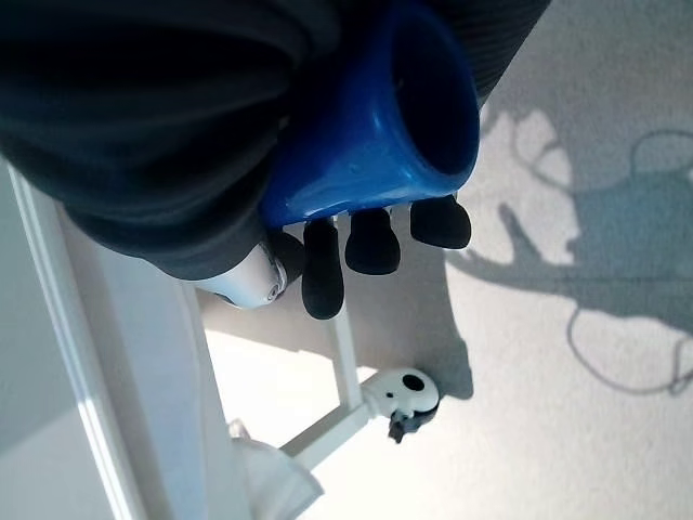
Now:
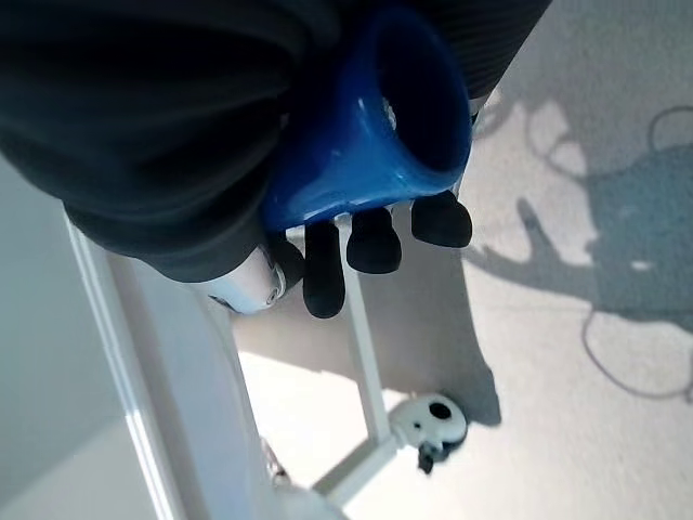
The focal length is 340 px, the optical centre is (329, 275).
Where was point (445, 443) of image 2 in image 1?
[417, 412]
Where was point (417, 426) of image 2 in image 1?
[389, 395]
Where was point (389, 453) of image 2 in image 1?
[360, 420]
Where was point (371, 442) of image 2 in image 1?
[342, 409]
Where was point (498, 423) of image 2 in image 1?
[471, 397]
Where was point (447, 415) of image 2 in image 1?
[420, 387]
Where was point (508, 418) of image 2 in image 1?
[481, 394]
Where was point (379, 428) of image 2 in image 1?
[351, 395]
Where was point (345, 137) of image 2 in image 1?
on the gripper
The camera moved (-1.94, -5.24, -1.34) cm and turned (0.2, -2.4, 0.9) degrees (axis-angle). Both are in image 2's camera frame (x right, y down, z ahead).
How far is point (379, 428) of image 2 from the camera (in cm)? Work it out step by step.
Same point in image 1: (351, 395)
Lens distortion: small
With the camera's turn undone = (351, 395) rotated by (-0.2, 2.4, -0.9) degrees = (367, 396)
Shift in y = 396 − 428 = -32 px
Pixels from centre = 396 − 275 = 121 px
Depth = (focal length × move down − pixels from centre × move ahead) / shift = (340 × (-5.24) − 121 × (-1.34)) / (-32) = (-1781.6 − (-162.14)) / (-32) = -1619.46 / (-32) = 50.6 cm
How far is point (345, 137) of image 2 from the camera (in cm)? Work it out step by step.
Same point in image 1: it moves with the camera, so can't triangulate
Depth ≈ 6.8 cm
